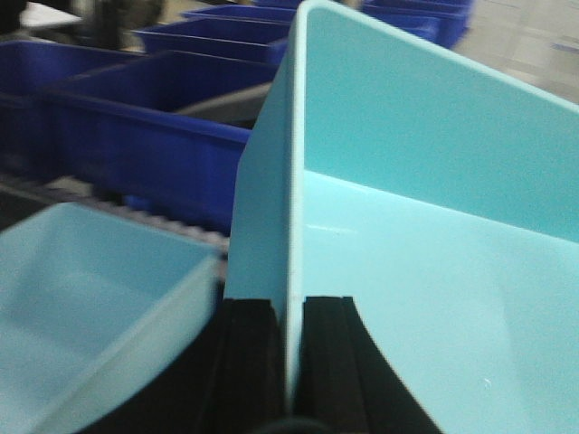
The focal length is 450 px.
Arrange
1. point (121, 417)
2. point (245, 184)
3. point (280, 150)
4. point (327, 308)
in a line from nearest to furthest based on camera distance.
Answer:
point (121, 417) → point (327, 308) → point (280, 150) → point (245, 184)

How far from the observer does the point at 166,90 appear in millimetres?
966

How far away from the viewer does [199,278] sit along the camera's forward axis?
0.446 m

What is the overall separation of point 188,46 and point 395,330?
923 mm

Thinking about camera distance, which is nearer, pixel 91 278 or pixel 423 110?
pixel 423 110

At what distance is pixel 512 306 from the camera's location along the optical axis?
258 millimetres

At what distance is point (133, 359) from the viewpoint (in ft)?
1.215

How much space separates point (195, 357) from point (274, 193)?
8.0 cm

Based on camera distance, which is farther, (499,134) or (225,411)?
(499,134)

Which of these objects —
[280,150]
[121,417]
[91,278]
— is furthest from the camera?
[91,278]

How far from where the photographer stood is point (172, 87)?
0.973 meters

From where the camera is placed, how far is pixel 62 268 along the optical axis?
59.1 centimetres

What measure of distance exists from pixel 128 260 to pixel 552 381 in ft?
1.542

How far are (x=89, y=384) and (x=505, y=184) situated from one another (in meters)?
0.310

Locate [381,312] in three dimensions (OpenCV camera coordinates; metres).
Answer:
(0.049, 0.057, 0.219)

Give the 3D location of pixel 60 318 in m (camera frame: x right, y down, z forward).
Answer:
(-0.262, 0.146, 0.534)

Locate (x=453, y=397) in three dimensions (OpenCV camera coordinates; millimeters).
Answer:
(80, 94, 209)

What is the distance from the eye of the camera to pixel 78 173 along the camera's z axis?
769 mm

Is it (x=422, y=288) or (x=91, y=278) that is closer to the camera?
(x=422, y=288)

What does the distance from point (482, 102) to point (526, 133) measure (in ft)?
0.123

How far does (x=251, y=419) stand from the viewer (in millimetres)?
72

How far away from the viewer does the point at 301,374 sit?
0.088m

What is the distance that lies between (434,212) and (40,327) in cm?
47.3
